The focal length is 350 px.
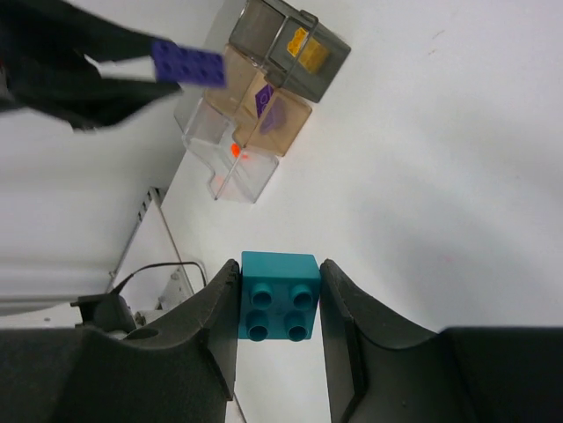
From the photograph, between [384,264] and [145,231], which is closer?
[384,264]

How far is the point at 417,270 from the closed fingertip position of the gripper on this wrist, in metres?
0.197

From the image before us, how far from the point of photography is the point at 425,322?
11.51 inches

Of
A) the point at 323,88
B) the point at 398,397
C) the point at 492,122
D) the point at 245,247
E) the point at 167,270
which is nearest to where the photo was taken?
the point at 398,397

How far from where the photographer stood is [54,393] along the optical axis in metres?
0.031

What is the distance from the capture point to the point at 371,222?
0.345 m

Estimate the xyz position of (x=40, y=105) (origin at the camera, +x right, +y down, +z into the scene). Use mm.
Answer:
(-184, -82, 257)

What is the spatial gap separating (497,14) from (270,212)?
0.311 metres

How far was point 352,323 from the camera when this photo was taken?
80mm

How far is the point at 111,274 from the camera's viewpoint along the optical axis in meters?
0.899

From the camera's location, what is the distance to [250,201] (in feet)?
1.589

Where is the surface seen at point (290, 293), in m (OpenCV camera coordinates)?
(0.002, 0.030, 0.132)

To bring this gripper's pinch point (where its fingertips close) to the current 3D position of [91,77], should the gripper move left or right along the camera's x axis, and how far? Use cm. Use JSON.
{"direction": "left", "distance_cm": 14.8}

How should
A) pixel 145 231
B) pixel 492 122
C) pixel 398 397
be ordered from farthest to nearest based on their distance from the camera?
pixel 145 231
pixel 492 122
pixel 398 397

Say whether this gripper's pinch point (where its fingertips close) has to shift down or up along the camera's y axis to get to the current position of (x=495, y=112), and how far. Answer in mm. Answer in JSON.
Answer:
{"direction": "up", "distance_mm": 105}

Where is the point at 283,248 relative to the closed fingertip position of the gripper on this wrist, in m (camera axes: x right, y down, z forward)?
(-0.001, 0.020, 0.285)

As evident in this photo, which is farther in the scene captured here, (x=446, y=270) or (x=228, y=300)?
(x=446, y=270)

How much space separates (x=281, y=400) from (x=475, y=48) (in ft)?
1.344

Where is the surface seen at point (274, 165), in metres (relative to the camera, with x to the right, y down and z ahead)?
(-0.016, -0.064, 0.460)

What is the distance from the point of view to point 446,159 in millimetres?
299

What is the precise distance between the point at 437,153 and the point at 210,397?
0.290m

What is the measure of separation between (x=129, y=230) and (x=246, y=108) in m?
0.485

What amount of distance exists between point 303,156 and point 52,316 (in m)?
0.371

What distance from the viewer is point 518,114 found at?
26.3 centimetres

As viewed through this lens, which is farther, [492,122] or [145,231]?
[145,231]

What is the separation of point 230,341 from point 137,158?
702 mm

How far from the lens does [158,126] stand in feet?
2.298
